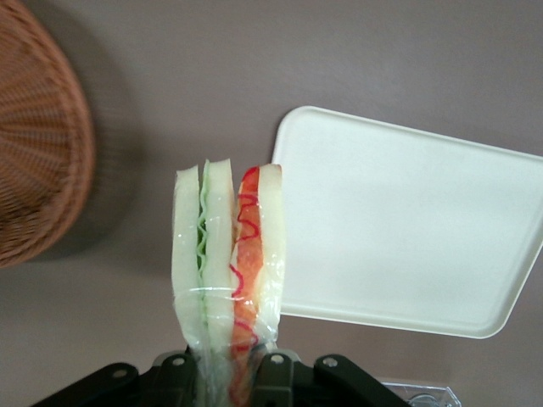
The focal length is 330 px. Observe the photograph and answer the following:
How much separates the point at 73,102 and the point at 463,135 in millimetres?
421

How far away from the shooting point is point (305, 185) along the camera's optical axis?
391mm

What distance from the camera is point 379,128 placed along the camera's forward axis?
38.0cm

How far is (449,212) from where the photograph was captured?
417 millimetres

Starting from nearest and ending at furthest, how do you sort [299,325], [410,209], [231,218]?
1. [231,218]
2. [410,209]
3. [299,325]

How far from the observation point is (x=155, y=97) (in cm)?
35.2

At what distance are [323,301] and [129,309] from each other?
25.4 centimetres

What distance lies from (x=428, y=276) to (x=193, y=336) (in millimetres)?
404

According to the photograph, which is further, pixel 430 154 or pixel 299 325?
pixel 299 325

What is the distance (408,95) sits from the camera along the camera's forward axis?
0.372 m

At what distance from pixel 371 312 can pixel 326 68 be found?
32.1cm

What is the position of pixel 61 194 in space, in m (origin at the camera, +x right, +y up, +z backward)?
(-0.226, 0.014, -0.348)

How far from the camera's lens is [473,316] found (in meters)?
0.467

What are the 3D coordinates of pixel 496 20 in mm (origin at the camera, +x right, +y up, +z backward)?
(242, 203, -356)

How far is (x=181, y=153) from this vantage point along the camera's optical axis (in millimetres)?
371

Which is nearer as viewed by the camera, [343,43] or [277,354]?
[277,354]

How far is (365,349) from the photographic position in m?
0.470

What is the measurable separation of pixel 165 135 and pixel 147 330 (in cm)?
25.7

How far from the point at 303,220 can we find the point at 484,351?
13.88 inches

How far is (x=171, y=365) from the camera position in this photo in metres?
0.110

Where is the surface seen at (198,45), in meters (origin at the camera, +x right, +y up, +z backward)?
(-0.079, 0.170, -0.342)

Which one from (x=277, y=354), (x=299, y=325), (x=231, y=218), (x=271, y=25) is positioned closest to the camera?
(x=277, y=354)

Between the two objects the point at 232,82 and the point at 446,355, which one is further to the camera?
the point at 446,355
